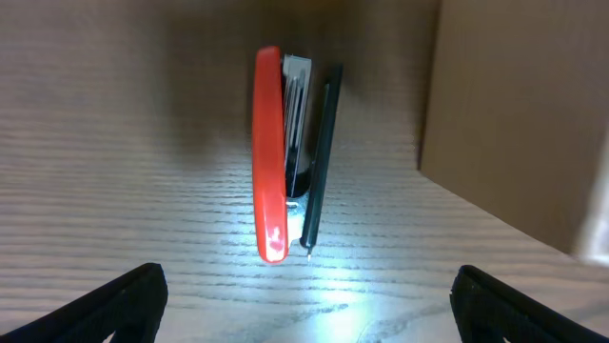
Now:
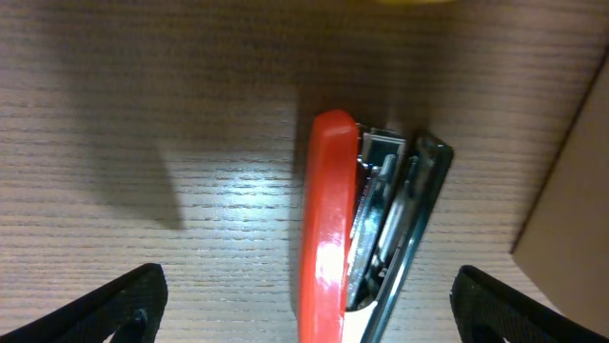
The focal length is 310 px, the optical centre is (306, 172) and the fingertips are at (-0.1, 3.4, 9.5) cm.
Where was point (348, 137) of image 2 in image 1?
[273, 54]
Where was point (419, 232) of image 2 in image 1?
[329, 133]
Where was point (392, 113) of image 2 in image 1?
[309, 51]
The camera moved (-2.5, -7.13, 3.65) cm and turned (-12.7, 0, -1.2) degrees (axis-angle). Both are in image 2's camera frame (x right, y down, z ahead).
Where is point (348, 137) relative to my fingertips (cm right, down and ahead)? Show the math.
Same point in image 1: (273, 54)
Lens distortion: small
With the camera's turn undone = (273, 54) rotated by (12.7, 0, 1.2) degrees = (273, -34)
Shift in y = -34 - 137 = -171 px
Pixels from centre = -34 - 172 = -206 px
Depth = (focal length · move down - pixels from centre · move ahead) / shift = (310 · (-7.13) - (-206) · 3.65) / (-171) = (-2210.3 - (-751.9)) / (-171) = -1458.4 / (-171) = 8.5 cm
Right of the camera = (x - centre x) · depth / focal length = (348 - 306) · 8.5 / 310 = 1.2 cm
Down from the camera = (y - centre y) · depth / focal length = (137 - 172) · 8.5 / 310 = -1.0 cm
Offset = (right, down, depth) - fingertips = (1.2, -1.0, 8.5) - (-0.1, 3.4, 9.5) = (1.3, -4.4, -1.0) cm
Between the fingers? no
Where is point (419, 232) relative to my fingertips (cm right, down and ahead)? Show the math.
Same point in image 1: (329, 133)
Lens distortion: small
With the camera's turn undone = (329, 133) rotated by (12.7, 0, 1.2) degrees = (332, 61)
Shift in y = 61 - 232 = -171 px
Pixels from centre = 61 - 172 = -111 px
Depth = (focal length · move down - pixels from centre · move ahead) / shift = (310 · (-7.13) - (-111) · 3.65) / (-171) = (-2210.3 - (-405.15)) / (-171) = -1805.15 / (-171) = 10.6 cm
Right of the camera = (x - centre x) · depth / focal length = (419 - 306) · 10.6 / 310 = 3.9 cm
Down from the camera = (y - centre y) · depth / focal length = (232 - 172) · 10.6 / 310 = 2.1 cm
Offset = (right, down, depth) - fingertips = (3.9, 2.1, 10.6) - (-0.1, 3.4, 9.5) = (4.0, -1.3, 1.1) cm
Between the fingers? maybe
